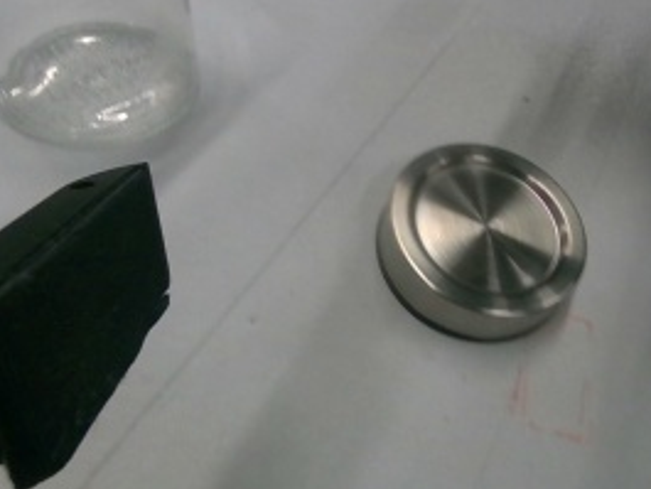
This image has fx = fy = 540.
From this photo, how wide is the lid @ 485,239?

6.8 cm

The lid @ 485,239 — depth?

18.2 cm

